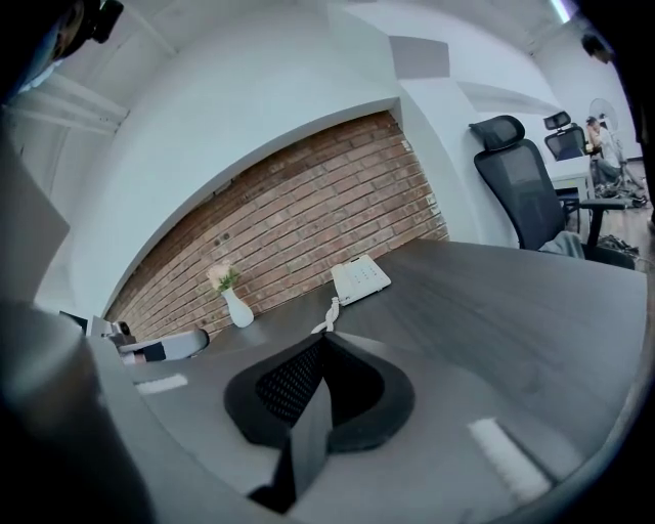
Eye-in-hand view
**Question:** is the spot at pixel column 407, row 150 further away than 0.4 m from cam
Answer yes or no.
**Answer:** Yes

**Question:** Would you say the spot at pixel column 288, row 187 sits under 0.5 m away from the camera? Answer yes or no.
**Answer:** No

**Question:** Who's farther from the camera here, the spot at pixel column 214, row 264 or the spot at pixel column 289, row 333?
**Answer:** The spot at pixel column 214, row 264

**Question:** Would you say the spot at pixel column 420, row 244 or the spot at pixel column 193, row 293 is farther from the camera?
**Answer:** The spot at pixel column 193, row 293

